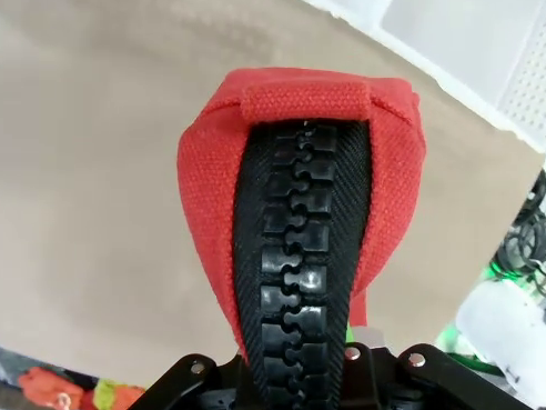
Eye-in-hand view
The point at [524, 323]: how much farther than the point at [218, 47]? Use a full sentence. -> The extra depth of the point at [524, 323] over the point at [218, 47] is 27.8 cm.
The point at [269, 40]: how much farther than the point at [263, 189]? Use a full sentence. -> The extra depth of the point at [269, 40] over the point at [263, 189] is 21.1 cm.
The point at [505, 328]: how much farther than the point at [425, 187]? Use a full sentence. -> The extra depth of the point at [505, 328] over the point at [425, 187] is 20.1 cm.
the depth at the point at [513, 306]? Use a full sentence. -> The range from the camera to the point at [513, 306] is 59.8 cm.
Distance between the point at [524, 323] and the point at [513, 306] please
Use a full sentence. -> The distance of the point at [524, 323] from the point at [513, 306] is about 4.2 cm.
